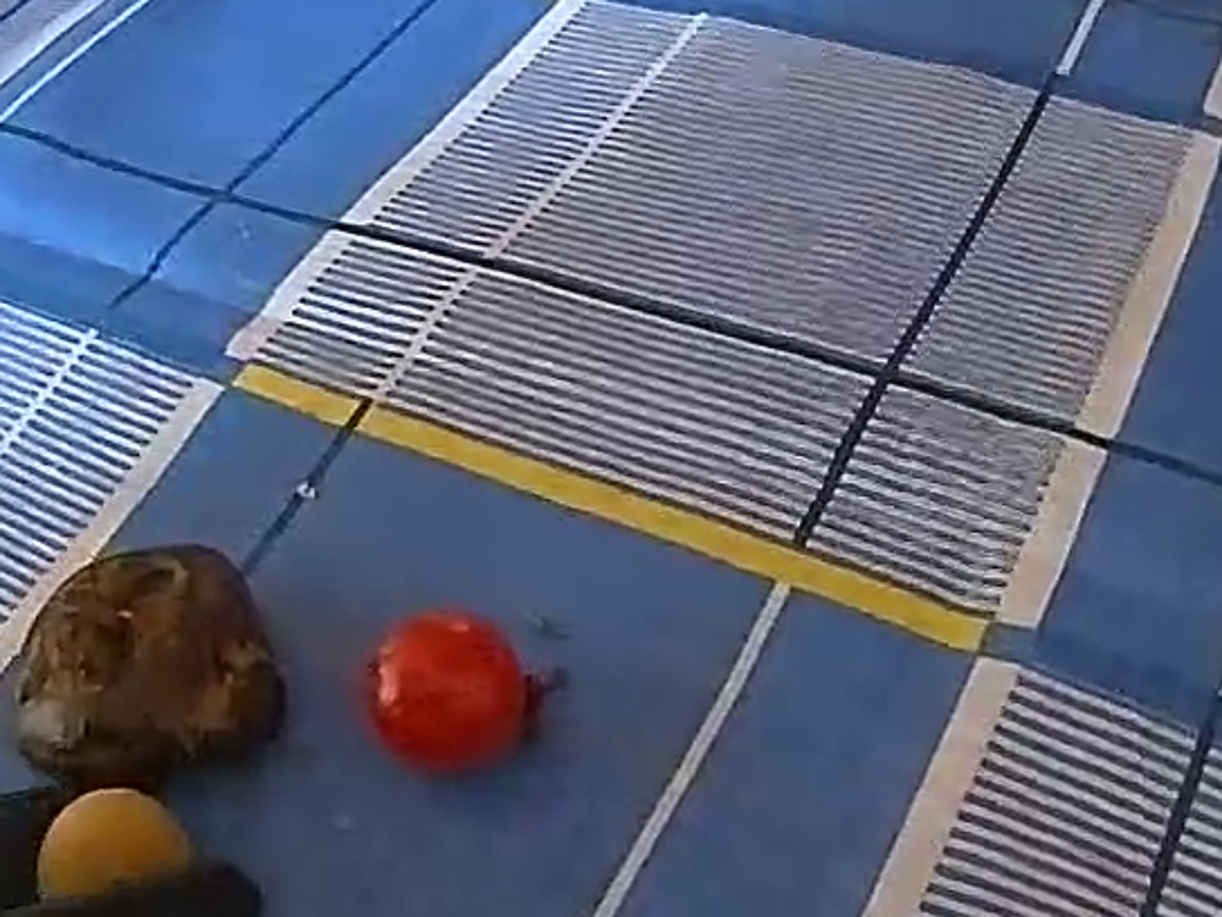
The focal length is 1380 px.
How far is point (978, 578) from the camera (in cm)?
23.9
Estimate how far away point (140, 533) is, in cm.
25.7
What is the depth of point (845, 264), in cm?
28.4
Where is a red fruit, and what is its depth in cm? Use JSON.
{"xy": [443, 688], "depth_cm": 21.3}
